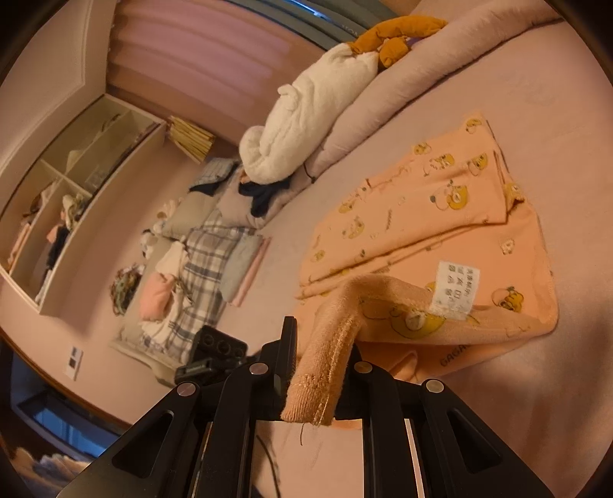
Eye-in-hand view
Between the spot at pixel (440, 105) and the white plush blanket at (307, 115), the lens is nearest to the spot at pixel (440, 105).
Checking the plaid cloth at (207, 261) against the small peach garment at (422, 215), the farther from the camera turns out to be the plaid cloth.
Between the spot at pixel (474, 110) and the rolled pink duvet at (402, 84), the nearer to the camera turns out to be the spot at pixel (474, 110).
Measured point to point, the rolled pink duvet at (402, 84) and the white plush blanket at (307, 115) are 26.8 cm apart.
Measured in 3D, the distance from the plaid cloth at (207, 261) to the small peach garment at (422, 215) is 97.9 cm.
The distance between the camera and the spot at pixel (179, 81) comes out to 117.8 cm.
